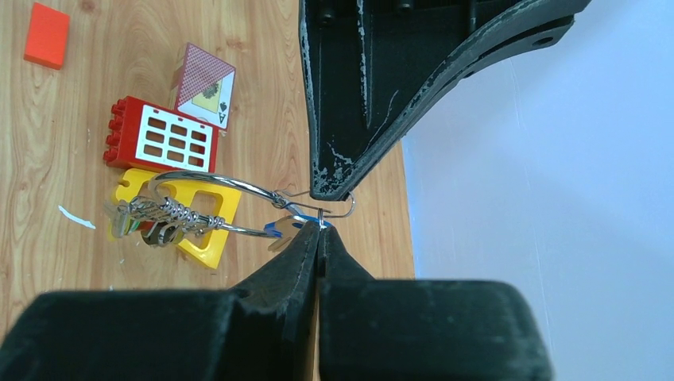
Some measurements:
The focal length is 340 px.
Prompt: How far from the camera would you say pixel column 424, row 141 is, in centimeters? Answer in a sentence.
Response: In camera coordinates, pixel column 424, row 141 has a depth of 74.5 cm.

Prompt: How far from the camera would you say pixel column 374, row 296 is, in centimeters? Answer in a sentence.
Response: In camera coordinates, pixel column 374, row 296 has a depth of 3.3 cm.

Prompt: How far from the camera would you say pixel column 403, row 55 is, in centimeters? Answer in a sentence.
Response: In camera coordinates, pixel column 403, row 55 has a depth of 12.8 cm.

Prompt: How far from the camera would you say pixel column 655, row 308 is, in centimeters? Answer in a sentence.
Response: In camera coordinates, pixel column 655, row 308 has a depth of 48.9 cm.

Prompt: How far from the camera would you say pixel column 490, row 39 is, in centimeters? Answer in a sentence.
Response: In camera coordinates, pixel column 490, row 39 has a depth of 11.7 cm.

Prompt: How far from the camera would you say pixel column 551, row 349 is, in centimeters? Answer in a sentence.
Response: In camera coordinates, pixel column 551, row 349 has a depth of 56.8 cm.

